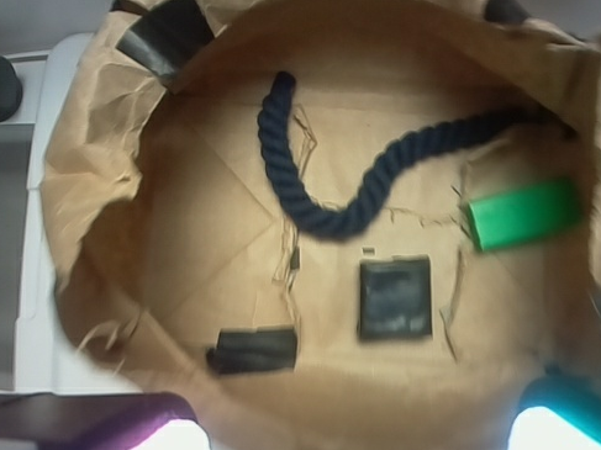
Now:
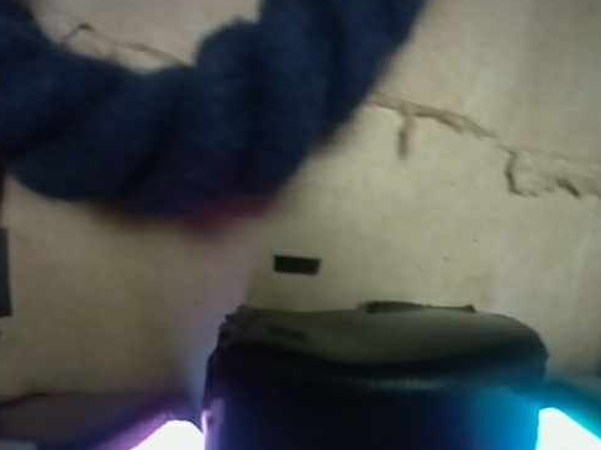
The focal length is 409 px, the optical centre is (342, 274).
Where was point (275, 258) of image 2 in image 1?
[362, 248]
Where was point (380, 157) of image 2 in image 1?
[386, 221]
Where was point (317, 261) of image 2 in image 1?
[373, 249]
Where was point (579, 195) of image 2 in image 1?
[441, 224]
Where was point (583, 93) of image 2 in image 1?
[438, 197]
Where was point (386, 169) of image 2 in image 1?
[388, 224]
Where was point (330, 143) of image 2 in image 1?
[373, 219]
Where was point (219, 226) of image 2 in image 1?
[349, 242]
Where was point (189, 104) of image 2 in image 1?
[348, 217]
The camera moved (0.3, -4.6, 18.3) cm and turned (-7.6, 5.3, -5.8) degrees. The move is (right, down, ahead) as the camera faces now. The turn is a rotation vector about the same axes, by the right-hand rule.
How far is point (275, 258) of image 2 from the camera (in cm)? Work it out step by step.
Same point in image 1: (362, 248)
Lens distortion: small
Corrected for the turn = (362, 248) rotated by (7.6, -5.3, 5.8) degrees = (330, 193)
Parallax in y = 193 - 258 = -65 px
Pixels from centre = 193 - 274 = -81 px
Depth = (focal length · move down - pixels from centre · move ahead) / parallax = (409 · (-4.6) - (-81) · 18.3) / (-65) = (-1881.4 - (-1482.3)) / (-65) = -399.1 / (-65) = 6.1 cm
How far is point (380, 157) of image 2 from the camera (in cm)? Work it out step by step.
Same point in image 1: (386, 221)
Lens distortion: small
Corrected for the turn = (386, 221) rotated by (7.6, -5.3, 5.8) degrees = (357, 168)
Parallax in x = 357 - 380 = -23 px
Pixels from centre = 357 - 342 = 15 px
Depth = (focal length · move right - pixels from centre · move ahead) / parallax = (409 · 0.3 - 15 · 18.3) / (-23) = (122.7 - 274.5) / (-23) = -151.8 / (-23) = 6.6 cm
